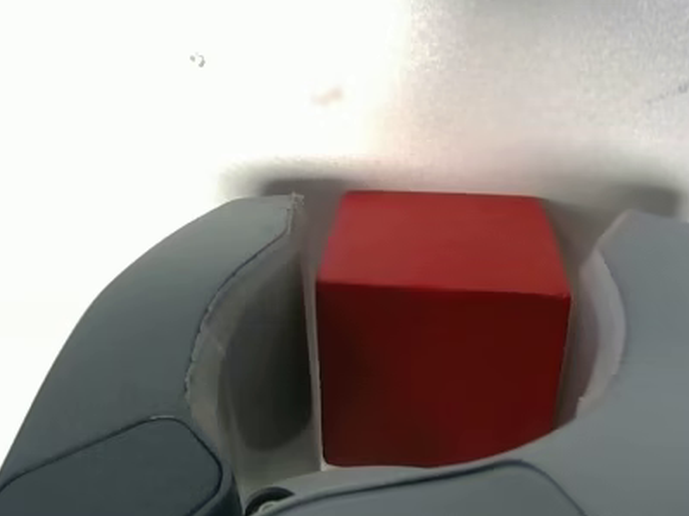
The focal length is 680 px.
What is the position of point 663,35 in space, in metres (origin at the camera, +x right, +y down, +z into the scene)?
(0.056, -0.040, 0.124)

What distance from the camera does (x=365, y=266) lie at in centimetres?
11.3

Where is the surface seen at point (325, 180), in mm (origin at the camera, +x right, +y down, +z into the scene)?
(-4, -16, 144)

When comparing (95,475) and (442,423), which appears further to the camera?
(442,423)

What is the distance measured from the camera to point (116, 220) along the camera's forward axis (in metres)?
0.154

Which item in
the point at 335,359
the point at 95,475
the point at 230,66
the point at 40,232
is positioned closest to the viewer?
the point at 95,475

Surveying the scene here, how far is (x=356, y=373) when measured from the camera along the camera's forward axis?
0.114 m

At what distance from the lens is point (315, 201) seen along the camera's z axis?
5.77 inches

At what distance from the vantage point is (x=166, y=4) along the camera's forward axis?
0.131 m

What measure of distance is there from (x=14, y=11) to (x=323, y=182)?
0.073 meters

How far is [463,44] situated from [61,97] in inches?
3.34

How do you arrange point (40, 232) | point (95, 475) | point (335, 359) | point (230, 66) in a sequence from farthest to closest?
1. point (40, 232)
2. point (230, 66)
3. point (335, 359)
4. point (95, 475)

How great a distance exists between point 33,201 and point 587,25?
0.408ft

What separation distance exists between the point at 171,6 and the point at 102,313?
0.069m

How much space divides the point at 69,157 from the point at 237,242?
0.064 m

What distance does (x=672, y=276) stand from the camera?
0.090 meters

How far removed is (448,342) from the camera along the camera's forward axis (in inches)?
4.33

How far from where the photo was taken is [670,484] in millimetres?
61

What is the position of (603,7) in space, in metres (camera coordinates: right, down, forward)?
(0.046, -0.044, 0.123)

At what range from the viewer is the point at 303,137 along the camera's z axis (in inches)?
5.51

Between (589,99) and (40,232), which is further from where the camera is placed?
(40,232)

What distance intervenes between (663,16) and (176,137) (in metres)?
0.096
